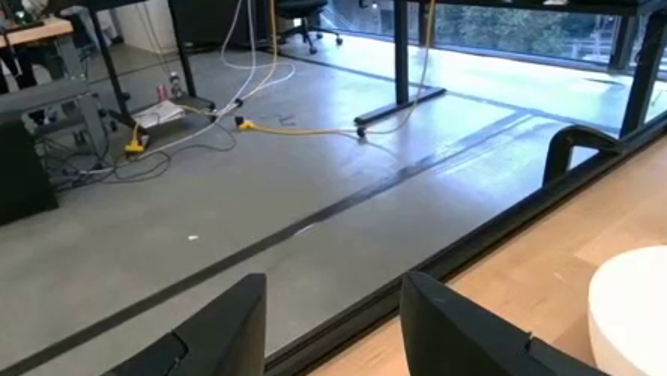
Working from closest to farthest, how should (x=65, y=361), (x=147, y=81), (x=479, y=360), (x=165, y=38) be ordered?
1. (x=479, y=360)
2. (x=65, y=361)
3. (x=147, y=81)
4. (x=165, y=38)

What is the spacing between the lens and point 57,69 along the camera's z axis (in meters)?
2.707

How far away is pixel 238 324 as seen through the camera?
0.076 m

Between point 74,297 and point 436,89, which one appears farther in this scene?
point 436,89

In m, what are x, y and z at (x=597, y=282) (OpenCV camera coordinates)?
(0.183, 0.066, 0.351)

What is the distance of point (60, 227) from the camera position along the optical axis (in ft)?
7.718

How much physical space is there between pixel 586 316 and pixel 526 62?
12.848 ft

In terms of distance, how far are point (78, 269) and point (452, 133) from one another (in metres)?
2.122

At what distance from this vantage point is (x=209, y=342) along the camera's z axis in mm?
69

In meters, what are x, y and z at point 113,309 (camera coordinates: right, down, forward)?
(-0.844, 0.463, 1.774)

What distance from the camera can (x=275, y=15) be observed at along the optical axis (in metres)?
4.993

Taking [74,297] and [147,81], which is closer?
[74,297]

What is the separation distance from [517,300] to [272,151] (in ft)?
8.519

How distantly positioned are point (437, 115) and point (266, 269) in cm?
176.0

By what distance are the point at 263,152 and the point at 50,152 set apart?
152.1cm

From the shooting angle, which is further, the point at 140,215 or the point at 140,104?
the point at 140,104

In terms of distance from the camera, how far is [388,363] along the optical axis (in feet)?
1.177

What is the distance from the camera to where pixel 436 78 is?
3779 mm

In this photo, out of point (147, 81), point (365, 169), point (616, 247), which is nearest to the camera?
point (616, 247)

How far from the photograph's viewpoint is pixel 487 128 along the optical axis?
9.620ft

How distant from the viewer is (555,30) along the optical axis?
3.758 metres

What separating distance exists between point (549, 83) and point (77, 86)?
118.96 inches

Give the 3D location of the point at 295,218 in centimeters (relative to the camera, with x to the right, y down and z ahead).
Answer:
(-18.2, 14.4, 223.9)
